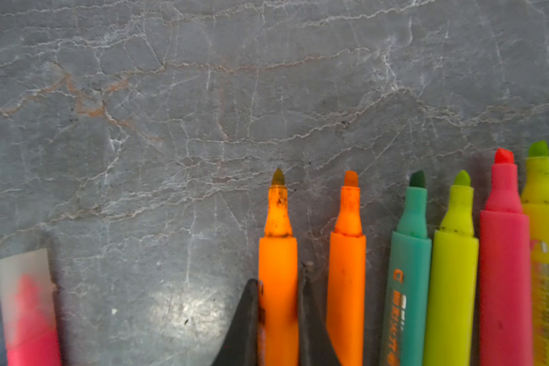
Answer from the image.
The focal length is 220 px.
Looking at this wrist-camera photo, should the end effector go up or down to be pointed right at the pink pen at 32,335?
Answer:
Down.
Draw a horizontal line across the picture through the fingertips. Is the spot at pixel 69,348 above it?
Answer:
No.
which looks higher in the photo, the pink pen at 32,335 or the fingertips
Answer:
The fingertips.
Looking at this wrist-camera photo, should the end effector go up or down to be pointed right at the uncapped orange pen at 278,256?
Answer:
Up.
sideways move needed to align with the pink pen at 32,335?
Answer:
Left: 0.10 m.
